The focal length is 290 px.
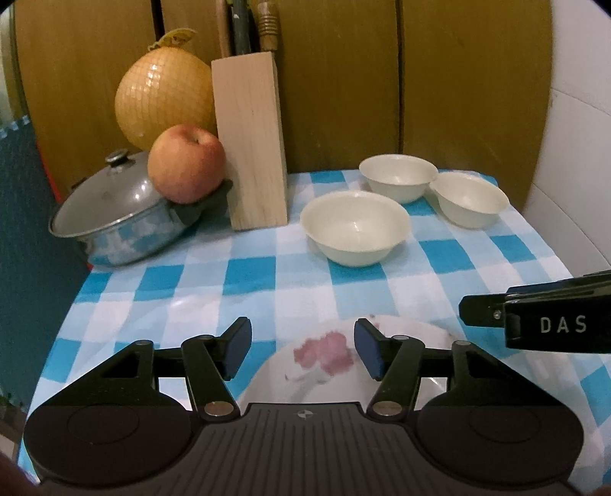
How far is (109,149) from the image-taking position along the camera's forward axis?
1.400 feet

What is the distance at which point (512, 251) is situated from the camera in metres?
0.294

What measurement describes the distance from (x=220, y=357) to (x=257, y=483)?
0.067 meters

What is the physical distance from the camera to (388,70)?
370 millimetres

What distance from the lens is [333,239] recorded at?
0.322 meters

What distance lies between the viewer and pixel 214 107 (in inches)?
11.02

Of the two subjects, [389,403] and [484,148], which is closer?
[389,403]

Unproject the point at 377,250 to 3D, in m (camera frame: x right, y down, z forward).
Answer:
(0.064, -0.007, 0.248)

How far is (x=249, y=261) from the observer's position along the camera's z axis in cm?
31.0

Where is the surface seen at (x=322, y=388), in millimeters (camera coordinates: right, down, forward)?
(12, 90, 182)

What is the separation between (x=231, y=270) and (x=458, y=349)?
9.94 inches

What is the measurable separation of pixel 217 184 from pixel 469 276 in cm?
28.2

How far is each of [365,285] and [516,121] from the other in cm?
49.0

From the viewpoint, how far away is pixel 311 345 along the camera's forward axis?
0.617 ft

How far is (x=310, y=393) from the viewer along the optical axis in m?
0.178

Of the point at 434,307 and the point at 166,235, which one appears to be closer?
the point at 434,307

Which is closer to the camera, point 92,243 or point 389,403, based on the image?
point 389,403

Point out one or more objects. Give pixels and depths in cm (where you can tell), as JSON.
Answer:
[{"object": "apple", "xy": [185, 164], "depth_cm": 23.0}, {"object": "wooden knife block", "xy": [250, 141], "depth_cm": 30.2}, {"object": "lidded pot", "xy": [115, 214]}, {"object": "netted pomelo", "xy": [164, 101], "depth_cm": 25.8}, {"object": "white plate", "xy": [325, 355], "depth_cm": 18.5}]
